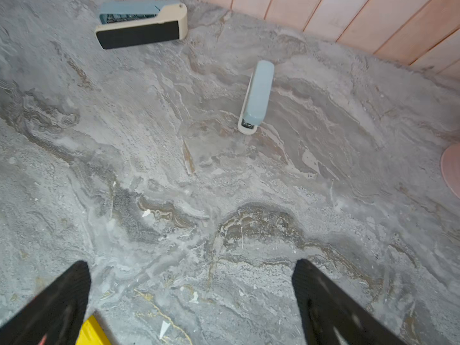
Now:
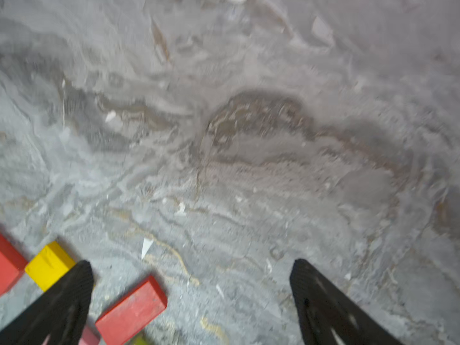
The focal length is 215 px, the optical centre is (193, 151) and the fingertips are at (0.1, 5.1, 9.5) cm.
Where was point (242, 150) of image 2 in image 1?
[246, 251]
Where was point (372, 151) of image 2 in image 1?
[350, 263]
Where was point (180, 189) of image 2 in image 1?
[195, 280]
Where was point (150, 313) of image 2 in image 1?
out of view
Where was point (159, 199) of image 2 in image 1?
[178, 287]
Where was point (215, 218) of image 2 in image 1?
[221, 308]
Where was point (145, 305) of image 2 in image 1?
out of view
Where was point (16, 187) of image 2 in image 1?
[68, 265]
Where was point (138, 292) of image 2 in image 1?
out of view
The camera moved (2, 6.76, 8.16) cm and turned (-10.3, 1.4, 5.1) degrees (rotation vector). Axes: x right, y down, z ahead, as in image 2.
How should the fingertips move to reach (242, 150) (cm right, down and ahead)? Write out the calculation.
Same point in image 1: (246, 251)
Lens distortion: small, but non-square pixels can throw off triangulation
Depth: about 22.9 cm
Right of the camera = (x - centre x) * depth / focal length = (242 - 193) * 22.9 / 215 = 5.2 cm
Down from the camera = (y - centre y) * depth / focal length = (150 - 151) * 22.9 / 215 = -0.1 cm
From the fingertips = (right, down, depth) - fingertips = (5.2, -0.1, 22.9) - (0.1, 5.1, 9.5) = (5.1, -5.2, 13.4) cm
Is that point where the fingertips would close? no
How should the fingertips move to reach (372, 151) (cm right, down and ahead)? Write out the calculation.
Same point in image 1: (350, 263)
Lens distortion: small, but non-square pixels can throw off triangulation
Depth: about 23.2 cm
Right of the camera = (x - centre x) * depth / focal length = (372 - 193) * 23.2 / 215 = 19.3 cm
Down from the camera = (y - centre y) * depth / focal length = (151 - 151) * 23.2 / 215 = 0.0 cm
From the fingertips = (right, down, depth) - fingertips = (19.3, 0.0, 23.2) - (0.1, 5.1, 9.5) = (19.2, -5.1, 13.7) cm
Is that point where the fingertips would close? no
